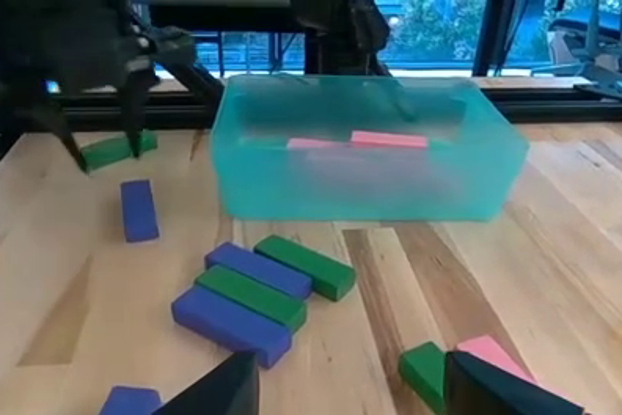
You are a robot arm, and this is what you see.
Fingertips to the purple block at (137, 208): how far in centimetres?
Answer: roughly 35.2 cm
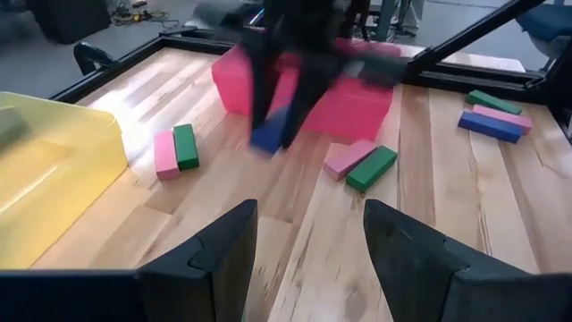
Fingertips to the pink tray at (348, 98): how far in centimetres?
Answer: roughly 27.3 cm
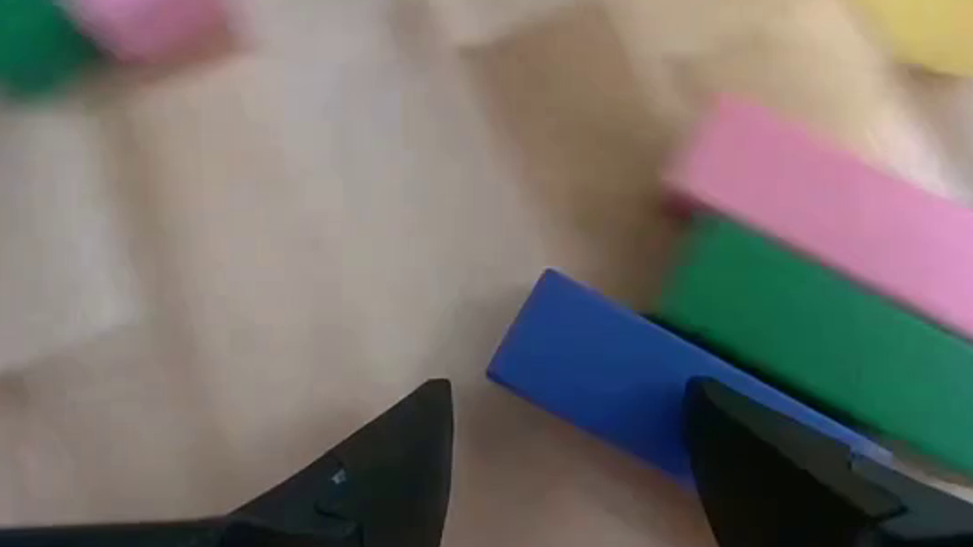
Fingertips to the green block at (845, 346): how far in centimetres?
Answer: roughly 4.5 cm
